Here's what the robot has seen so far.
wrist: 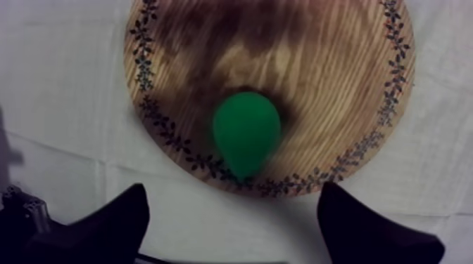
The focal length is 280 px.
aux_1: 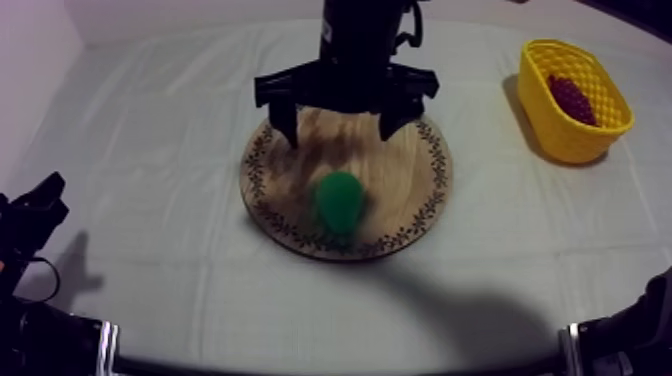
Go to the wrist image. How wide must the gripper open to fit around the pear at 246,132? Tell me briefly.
The real width of the pear at 246,132 is roughly 0.062m.
